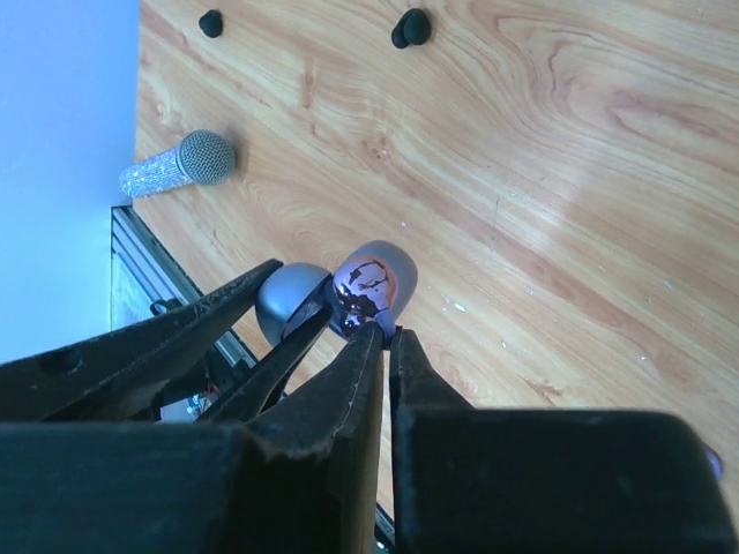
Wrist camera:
From the camera's viewpoint, the closer of point (321,129) and point (656,177) is point (656,177).
Looking at point (679,215) and point (101,249), the one further back is point (101,249).
The distance between the lens and point (84,191) is 72.4 centimetres.
The distance from point (101,249) to point (656,177) is 79.3 centimetres.
The distance between the lens and point (409,449) is 3.3 centimetres.
